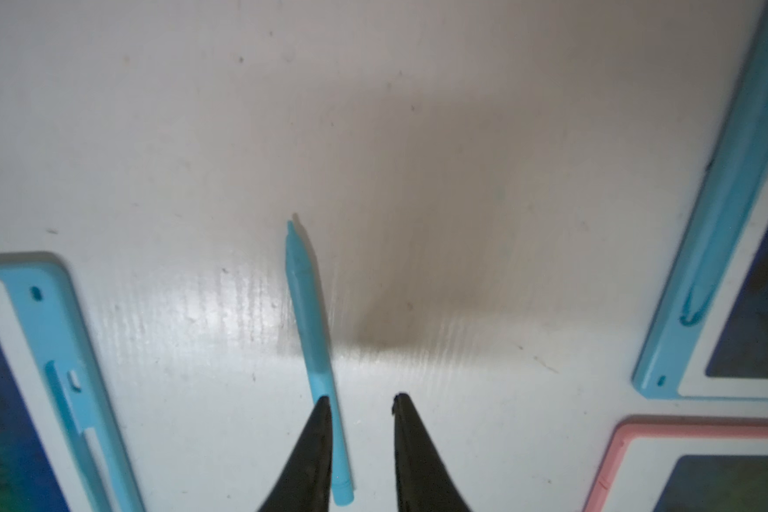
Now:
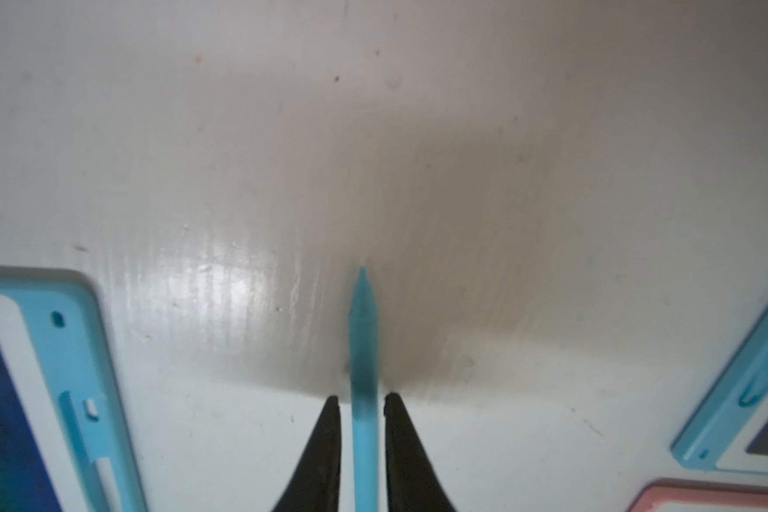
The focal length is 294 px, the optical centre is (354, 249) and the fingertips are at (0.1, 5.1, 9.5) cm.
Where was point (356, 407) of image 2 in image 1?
[308, 361]
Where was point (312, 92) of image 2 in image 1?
[222, 73]
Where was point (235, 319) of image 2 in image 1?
[189, 284]
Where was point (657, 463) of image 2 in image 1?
[623, 399]
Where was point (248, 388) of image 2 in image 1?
[210, 349]
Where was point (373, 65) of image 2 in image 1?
[270, 45]
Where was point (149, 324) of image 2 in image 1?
[115, 294]
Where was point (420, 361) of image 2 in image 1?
[361, 308]
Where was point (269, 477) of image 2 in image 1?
[240, 438]
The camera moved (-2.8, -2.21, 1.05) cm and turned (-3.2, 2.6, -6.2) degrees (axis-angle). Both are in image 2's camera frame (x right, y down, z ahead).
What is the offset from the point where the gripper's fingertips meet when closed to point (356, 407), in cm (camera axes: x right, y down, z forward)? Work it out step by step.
Same point in image 1: (308, 361)
Lens distortion: small
With the camera's turn undone = (308, 361) rotated by (3.2, -2.6, 6.2) degrees = (284, 337)
Shift in x = 284 - 356 = -72 px
Pixels from centre = 284 - 354 = -70 px
Depth = (focal length * move right - pixels from centre * move ahead) / shift = (294 * (-2.8) - (-70) * 1.05) / (-72) = (-823.2 - (-73.5)) / (-72) = -749.7 / (-72) = 10.4 cm
Right of the camera ≈ 0.1 cm
Down from the camera ≈ 5.2 cm
Offset = (right, down, depth) - fingertips = (0.1, 5.2, 10.4) - (0.1, 5.1, 9.5) = (0.0, 0.1, 0.9) cm
Is that point where the fingertips would close? maybe
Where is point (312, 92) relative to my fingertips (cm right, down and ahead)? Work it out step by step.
Same point in image 1: (222, 73)
Lens distortion: small
With the camera's turn undone = (222, 73) rotated by (3.2, -2.6, 6.2) degrees = (222, 31)
Shift in x = 222 - 312 = -90 px
Pixels from centre = 222 - 354 = -132 px
Depth = (focal length * move right - pixels from centre * move ahead) / shift = (294 * (-2.8) - (-132) * 1.05) / (-90) = (-823.2 - (-138.6)) / (-90) = -684.6 / (-90) = 7.6 cm
Right of the camera ≈ -1.1 cm
Down from the camera ≈ -3.8 cm
Offset = (right, down, depth) - fingertips = (-1.1, -3.8, 7.6) - (0.1, 5.1, 9.5) = (-1.2, -8.9, -1.9) cm
Is that point where the fingertips would close? no
